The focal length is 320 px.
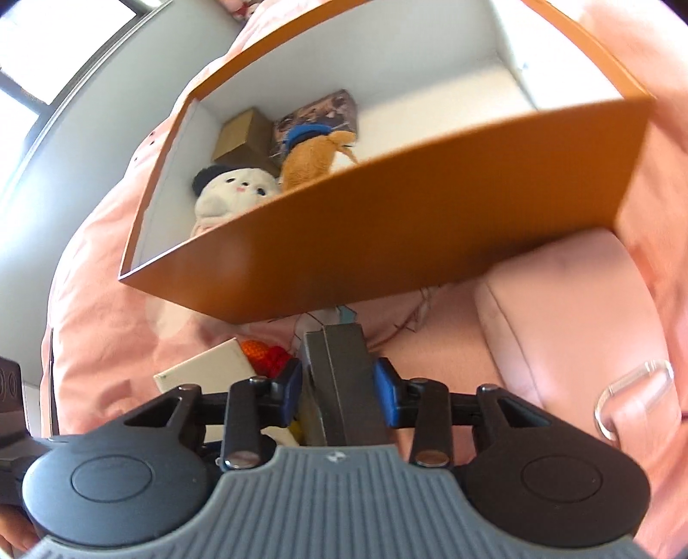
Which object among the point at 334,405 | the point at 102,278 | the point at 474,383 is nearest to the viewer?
the point at 334,405

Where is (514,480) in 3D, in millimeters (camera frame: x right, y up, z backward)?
(33, -36, -46)

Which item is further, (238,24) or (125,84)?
(238,24)

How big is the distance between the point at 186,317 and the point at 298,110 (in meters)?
0.23

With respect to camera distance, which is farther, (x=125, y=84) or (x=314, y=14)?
(x=125, y=84)

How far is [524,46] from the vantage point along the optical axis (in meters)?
0.15

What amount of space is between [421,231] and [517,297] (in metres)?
0.05

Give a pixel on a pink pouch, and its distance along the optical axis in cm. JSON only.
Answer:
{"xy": [572, 326], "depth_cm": 10.5}

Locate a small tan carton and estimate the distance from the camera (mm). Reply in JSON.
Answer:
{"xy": [244, 137], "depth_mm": 263}

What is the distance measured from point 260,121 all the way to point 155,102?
4.599 ft

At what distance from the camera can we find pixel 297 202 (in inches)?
4.59

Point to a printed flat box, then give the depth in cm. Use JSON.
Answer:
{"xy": [326, 112], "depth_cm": 27.1}

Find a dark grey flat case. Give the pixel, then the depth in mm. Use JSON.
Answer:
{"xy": [339, 378], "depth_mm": 134}

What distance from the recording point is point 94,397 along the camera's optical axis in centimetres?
20.0

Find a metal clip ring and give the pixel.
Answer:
[632,396]

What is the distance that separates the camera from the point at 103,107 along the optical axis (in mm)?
966

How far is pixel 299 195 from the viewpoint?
4.45 inches

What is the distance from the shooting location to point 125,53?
0.96 metres

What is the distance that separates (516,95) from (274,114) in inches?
9.29

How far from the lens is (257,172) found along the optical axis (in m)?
0.23

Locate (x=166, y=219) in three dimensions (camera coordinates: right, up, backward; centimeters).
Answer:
(-13.4, 5.5, -22.3)

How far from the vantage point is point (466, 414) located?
8.3 cm

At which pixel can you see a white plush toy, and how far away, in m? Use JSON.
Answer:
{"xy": [232, 193], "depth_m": 0.220}
